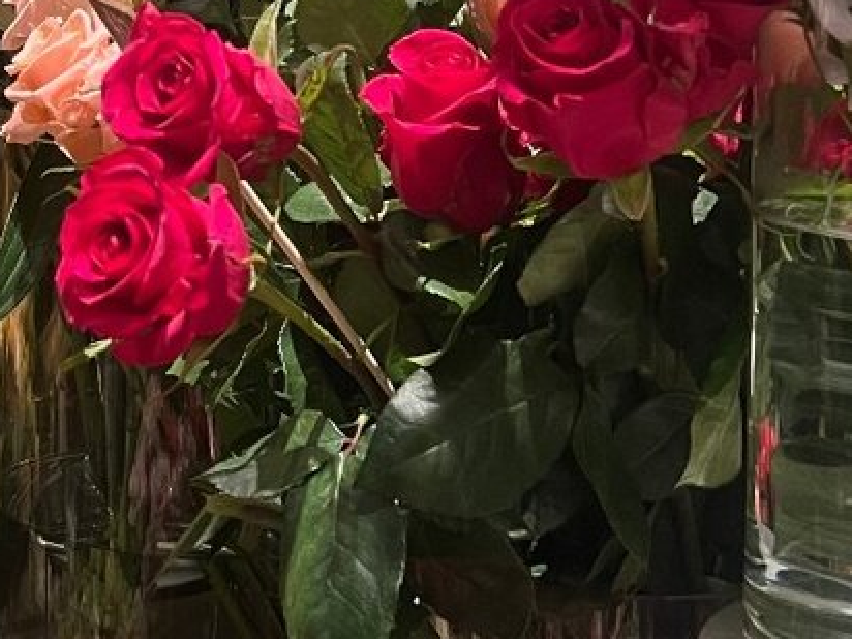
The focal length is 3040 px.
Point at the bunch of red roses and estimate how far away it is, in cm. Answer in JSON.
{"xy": [575, 73], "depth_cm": 125.2}
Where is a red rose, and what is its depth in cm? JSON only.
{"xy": [149, 259], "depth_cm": 124.1}
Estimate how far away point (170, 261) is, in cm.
124.1
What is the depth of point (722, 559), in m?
1.42
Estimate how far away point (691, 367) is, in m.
1.34
